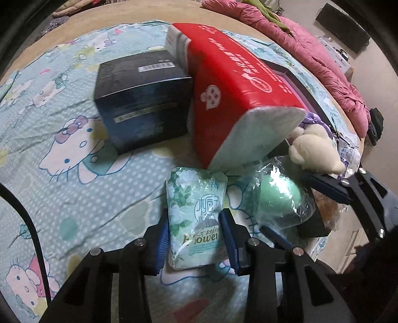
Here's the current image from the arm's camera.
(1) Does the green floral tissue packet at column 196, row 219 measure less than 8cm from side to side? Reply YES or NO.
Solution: YES
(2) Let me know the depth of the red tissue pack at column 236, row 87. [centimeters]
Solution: 7.5
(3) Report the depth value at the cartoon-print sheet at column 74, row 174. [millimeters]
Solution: 113
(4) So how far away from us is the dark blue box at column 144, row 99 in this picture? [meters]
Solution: 0.099
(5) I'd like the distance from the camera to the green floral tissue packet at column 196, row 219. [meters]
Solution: 0.101
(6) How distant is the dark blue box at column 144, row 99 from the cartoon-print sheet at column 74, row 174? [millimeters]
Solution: 98
